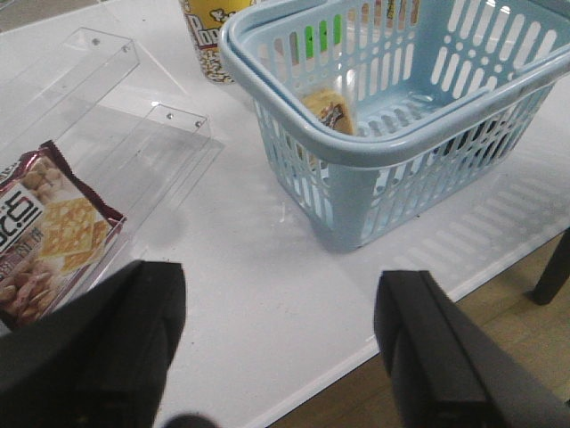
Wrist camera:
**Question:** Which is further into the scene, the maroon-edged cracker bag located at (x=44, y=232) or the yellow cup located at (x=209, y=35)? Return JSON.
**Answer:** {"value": "yellow cup"}

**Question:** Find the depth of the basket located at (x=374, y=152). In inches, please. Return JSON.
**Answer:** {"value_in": 11.7}

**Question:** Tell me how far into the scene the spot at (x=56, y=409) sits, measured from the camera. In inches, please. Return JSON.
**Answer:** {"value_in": 2.8}

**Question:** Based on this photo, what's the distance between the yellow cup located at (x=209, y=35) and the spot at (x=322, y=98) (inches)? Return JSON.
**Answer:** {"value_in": 7.9}

